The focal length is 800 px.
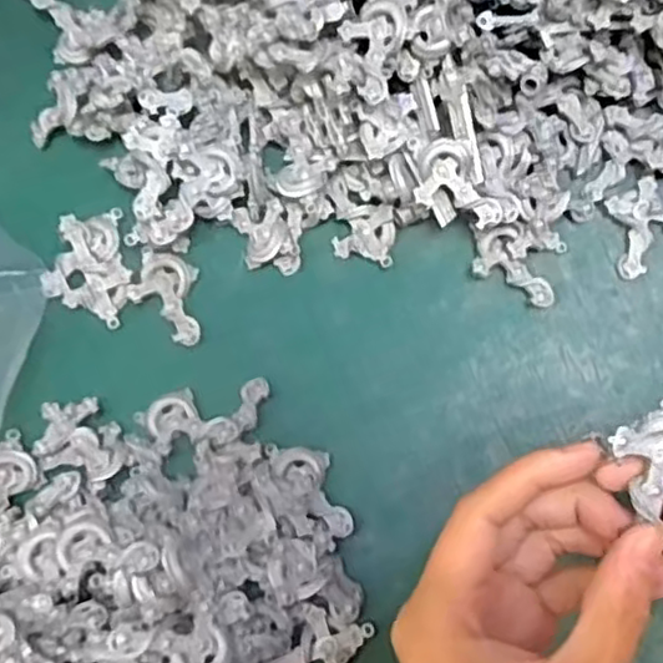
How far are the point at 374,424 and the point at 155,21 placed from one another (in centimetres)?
23.0

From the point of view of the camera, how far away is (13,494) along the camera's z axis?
0.364 metres

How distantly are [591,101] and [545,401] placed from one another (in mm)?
148

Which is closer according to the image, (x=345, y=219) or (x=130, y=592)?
(x=130, y=592)

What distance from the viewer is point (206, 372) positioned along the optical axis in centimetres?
37.8

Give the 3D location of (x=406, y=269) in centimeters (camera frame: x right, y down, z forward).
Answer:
(3.6, -2.9, 37.7)

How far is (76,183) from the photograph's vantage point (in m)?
0.415

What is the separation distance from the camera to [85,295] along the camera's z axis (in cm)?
38.6

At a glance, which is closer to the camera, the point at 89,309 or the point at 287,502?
the point at 287,502

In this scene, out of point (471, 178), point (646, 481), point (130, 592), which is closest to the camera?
point (646, 481)

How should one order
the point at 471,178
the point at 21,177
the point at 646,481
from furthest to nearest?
the point at 21,177 → the point at 471,178 → the point at 646,481

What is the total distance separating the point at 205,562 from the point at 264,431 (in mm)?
70

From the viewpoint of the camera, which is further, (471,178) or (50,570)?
(471,178)

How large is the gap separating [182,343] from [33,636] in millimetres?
139

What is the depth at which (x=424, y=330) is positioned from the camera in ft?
1.217

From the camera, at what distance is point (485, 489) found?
230mm

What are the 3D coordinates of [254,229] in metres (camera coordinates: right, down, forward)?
(-0.036, -0.048, 0.386)

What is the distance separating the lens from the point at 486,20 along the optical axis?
0.362 meters

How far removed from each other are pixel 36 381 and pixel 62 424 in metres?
0.028

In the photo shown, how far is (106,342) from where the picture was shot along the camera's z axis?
38.5 cm

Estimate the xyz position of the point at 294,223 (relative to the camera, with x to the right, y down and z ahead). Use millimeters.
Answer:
(-17, -51, 384)

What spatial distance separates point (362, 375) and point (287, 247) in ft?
0.229

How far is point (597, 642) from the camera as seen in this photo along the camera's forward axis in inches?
8.16
